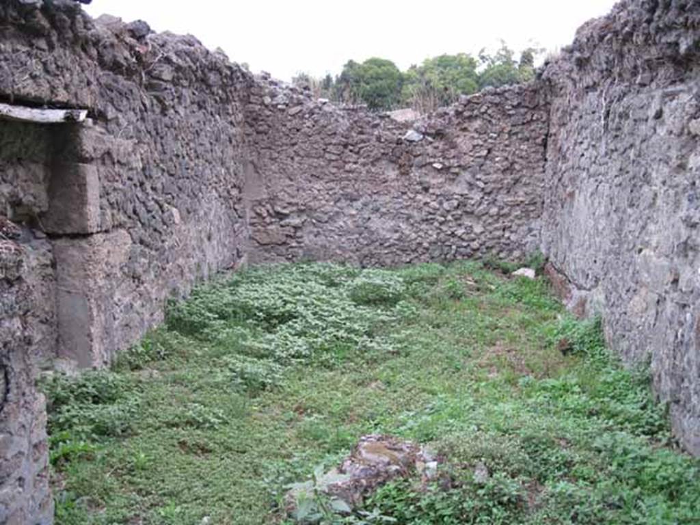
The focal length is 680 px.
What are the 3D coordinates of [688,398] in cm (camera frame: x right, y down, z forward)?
(181, 73, 363)

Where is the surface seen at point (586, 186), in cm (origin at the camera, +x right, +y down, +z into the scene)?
(236, -75, 680)

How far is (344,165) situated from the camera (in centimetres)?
945

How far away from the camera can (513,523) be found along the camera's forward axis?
288cm

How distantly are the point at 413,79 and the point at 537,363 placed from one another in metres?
13.2

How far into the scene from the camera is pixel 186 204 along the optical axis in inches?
273

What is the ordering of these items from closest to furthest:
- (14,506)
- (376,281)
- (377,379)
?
(14,506) < (377,379) < (376,281)

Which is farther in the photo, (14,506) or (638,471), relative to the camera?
(638,471)

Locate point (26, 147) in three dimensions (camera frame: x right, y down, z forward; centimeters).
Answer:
(-208, -74, 439)

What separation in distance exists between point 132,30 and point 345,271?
396 centimetres

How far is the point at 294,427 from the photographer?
4.30 m

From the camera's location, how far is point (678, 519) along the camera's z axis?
284 cm

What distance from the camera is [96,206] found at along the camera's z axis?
4883mm

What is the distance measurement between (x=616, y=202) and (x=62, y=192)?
4.27 meters

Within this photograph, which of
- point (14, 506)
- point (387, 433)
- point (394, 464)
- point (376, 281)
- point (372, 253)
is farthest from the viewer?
point (372, 253)

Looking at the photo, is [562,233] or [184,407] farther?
[562,233]

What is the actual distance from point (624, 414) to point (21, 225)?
13.2 ft

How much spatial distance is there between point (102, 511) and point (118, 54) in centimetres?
351

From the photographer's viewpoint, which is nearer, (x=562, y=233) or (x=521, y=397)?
(x=521, y=397)

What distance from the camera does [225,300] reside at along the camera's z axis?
22.0ft

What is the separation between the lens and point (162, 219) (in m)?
6.25

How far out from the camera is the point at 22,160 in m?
4.42

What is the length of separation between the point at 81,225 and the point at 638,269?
3.92 metres
